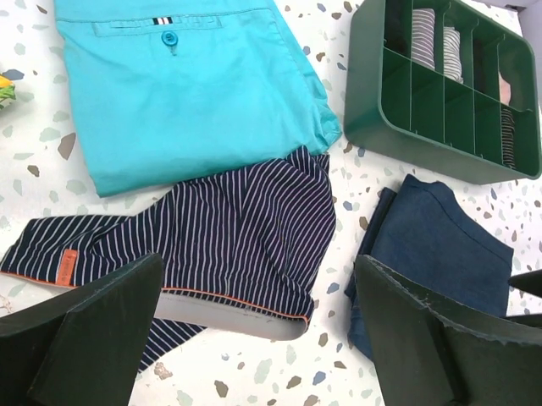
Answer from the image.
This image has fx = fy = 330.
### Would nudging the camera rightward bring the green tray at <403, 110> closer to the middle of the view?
yes

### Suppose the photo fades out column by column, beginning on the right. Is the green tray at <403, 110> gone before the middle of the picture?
yes

